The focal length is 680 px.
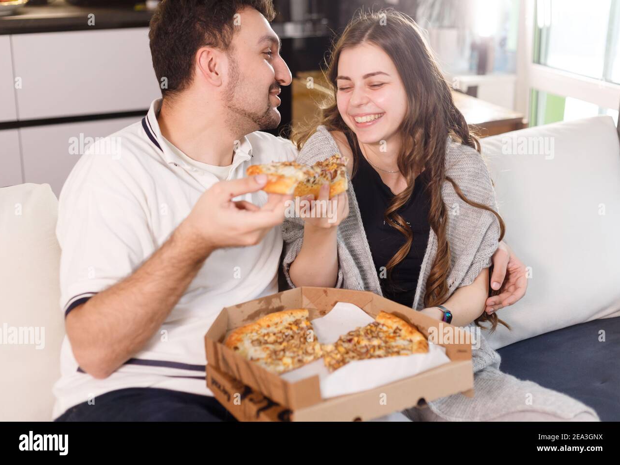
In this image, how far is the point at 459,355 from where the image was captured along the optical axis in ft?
3.88

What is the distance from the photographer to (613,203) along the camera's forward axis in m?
2.06

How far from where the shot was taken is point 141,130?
59.6 inches

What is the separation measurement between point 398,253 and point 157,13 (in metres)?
0.82

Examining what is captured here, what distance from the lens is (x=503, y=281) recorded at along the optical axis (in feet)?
5.69

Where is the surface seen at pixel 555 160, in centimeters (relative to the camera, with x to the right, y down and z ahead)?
(73, -21, 202)

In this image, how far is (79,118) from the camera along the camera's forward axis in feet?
10.2

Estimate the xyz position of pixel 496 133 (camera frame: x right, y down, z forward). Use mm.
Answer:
(737, -392, 2669)

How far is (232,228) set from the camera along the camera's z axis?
118 centimetres

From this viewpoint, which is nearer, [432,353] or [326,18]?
[432,353]

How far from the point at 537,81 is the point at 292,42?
1366 mm

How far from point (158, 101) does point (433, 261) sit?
0.79m

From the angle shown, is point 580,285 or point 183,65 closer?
point 183,65

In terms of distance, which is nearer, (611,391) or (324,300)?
(324,300)

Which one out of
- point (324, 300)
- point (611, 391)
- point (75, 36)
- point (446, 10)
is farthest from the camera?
point (446, 10)

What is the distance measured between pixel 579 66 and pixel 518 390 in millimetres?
2422

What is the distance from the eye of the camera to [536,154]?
2.01m

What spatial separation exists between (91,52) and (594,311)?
91.9 inches

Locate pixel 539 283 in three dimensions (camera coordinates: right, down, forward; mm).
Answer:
(656, 147, 1938)

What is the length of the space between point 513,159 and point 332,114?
1.80ft

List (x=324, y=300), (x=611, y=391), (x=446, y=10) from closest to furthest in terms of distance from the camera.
1. (x=324, y=300)
2. (x=611, y=391)
3. (x=446, y=10)

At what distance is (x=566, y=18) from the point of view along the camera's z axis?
11.4ft
